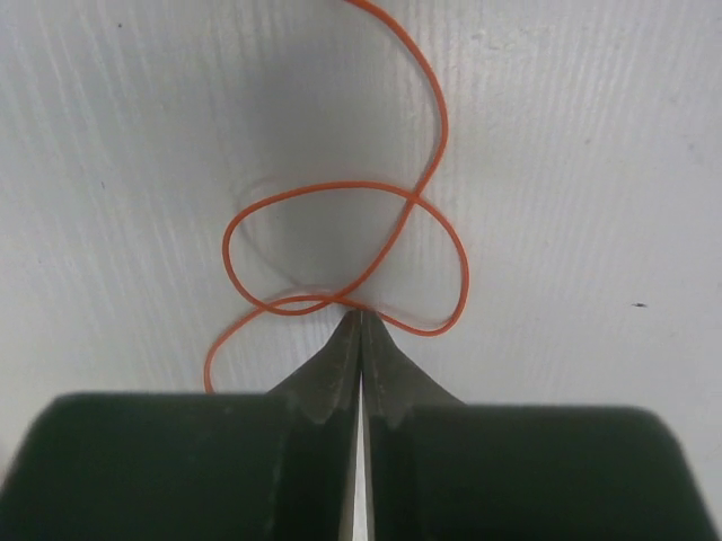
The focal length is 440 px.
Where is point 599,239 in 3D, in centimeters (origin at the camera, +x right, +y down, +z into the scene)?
(8.2, -1.1, 15.1)

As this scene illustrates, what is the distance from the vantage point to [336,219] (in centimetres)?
14.7

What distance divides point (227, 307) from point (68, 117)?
75 mm

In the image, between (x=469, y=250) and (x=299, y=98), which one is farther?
(x=469, y=250)

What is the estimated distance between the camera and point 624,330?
173 millimetres

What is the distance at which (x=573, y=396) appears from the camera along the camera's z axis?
0.621 feet

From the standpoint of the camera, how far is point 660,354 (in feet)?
0.59

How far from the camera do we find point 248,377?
0.17m

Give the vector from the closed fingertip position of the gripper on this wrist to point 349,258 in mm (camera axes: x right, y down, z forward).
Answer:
(-4, -22, 3)

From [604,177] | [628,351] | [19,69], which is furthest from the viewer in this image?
[628,351]

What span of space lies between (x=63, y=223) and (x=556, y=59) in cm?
15.9

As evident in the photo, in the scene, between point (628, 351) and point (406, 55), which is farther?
point (628, 351)

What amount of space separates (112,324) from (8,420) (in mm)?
68

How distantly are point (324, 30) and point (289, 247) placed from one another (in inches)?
2.62

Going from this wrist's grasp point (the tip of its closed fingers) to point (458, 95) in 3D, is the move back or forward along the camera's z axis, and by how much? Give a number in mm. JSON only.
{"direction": "back", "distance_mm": 22}

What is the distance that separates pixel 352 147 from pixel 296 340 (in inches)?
2.94

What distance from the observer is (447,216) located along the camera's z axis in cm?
14.5

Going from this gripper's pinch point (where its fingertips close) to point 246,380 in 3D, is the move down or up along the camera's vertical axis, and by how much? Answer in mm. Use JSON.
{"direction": "down", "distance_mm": 26}

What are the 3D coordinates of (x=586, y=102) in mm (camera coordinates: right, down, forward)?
(66, -50, 130)

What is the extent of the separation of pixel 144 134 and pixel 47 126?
27mm

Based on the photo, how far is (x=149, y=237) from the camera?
0.472ft

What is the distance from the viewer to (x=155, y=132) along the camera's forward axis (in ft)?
0.43

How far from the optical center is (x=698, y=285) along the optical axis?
16.2 cm

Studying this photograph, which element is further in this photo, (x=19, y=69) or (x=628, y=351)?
(x=628, y=351)

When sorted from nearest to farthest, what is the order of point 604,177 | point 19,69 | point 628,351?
point 19,69 → point 604,177 → point 628,351

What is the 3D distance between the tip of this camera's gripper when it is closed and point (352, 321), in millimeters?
16

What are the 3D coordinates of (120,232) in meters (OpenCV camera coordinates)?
(-0.080, -0.012, 0.142)
